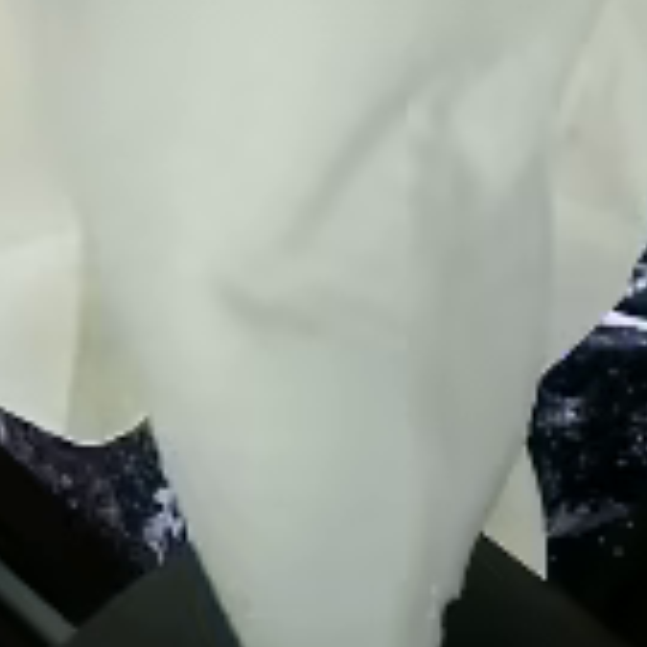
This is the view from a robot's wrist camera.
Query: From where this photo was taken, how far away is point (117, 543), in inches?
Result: 18 inches
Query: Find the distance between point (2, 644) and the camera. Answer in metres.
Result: 0.46 metres
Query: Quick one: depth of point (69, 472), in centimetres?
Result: 46 centimetres
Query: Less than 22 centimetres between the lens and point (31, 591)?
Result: No
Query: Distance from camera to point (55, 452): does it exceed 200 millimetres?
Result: Yes
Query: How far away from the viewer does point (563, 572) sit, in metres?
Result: 0.44 metres
